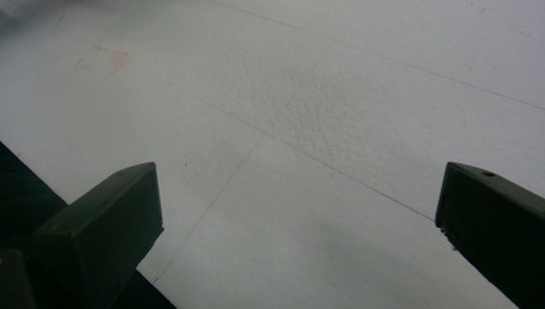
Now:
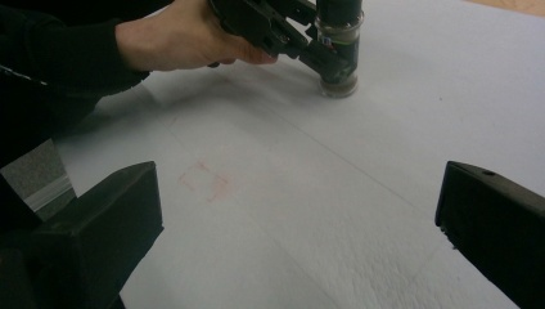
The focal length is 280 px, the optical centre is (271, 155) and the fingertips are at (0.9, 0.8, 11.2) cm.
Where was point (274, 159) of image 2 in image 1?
[172, 25]
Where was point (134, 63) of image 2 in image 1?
out of view
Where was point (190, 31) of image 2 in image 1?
out of view
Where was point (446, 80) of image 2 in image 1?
out of view
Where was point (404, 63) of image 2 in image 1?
out of view
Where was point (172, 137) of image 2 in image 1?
[64, 32]
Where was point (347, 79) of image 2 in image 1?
out of view
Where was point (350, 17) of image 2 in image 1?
out of view
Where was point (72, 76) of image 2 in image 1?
out of view
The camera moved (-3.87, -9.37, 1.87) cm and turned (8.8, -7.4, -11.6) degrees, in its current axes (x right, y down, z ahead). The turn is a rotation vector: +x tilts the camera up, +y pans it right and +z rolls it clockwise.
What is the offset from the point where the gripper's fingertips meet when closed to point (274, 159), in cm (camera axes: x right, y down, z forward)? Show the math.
Same point in image 1: (172, 25)
Lens distortion: small
Without the rotation = (172, 25) rotated by (-8.8, 7.4, 11.6) degrees = (237, 65)
Parallax in y = 65 - 159 = -94 px
Pixels from centre = 65 - 155 = -90 px
Depth = (focal length * move down - pixels from centre * move ahead) / parallax = (280 * (-9.37) - (-90) * 1.87) / (-94) = (-2623.6 - (-168.3)) / (-94) = -2455.3 / (-94) = 26.1 cm
Right of the camera = (x - centre x) * depth / focal length = (274 - 271) * 26.1 / 280 = 0.3 cm
Down from the camera = (y - centre y) * depth / focal length = (159 - 155) * 26.1 / 280 = 0.4 cm
From the fingertips = (right, down, depth) - fingertips = (0.3, 0.4, 26.1) - (0.9, 0.8, 11.2) = (-0.6, -0.4, 14.9) cm
Is that point where the fingertips would close? no
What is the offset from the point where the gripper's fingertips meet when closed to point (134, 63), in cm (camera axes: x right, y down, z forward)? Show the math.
Same point in image 1: out of view, so can't triangulate
Estimated depth ~ 26.9 cm
Right of the camera ~ -13.3 cm
Down from the camera ~ -8.9 cm
From the fingertips = (right, down, depth) - fingertips = (-13.3, -8.9, 26.9) - (0.9, 0.8, 11.2) = (-14.2, -9.7, 15.7) cm
Is that point where the fingertips would close? no
